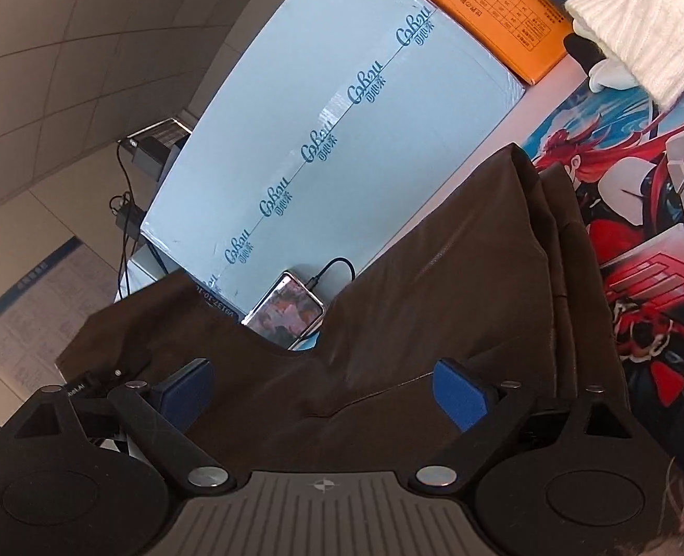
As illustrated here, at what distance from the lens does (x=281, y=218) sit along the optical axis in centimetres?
46.1

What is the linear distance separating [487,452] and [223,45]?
14.595 ft

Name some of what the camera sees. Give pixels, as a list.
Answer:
- brown garment (438, 288)
- printed desk mat (672, 215)

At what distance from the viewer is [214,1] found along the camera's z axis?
2.702 m

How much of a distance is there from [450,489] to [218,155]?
453 mm

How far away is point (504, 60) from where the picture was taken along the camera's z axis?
353 millimetres

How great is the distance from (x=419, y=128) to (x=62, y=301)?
2471 mm

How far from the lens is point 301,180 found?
1.435ft

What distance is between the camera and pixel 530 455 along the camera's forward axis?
5.8cm

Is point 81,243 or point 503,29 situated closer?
point 503,29

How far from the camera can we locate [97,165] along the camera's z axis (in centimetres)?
278.8

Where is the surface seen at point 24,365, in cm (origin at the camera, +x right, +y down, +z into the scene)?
(-178.5, 51.0, 161.2)

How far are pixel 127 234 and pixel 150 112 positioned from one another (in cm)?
345.8

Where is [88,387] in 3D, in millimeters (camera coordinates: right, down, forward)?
(-193, 85, 245)

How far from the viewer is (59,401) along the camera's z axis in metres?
0.070

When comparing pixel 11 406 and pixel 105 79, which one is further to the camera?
pixel 105 79

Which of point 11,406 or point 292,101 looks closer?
point 292,101

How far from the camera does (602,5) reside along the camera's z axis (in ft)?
0.467
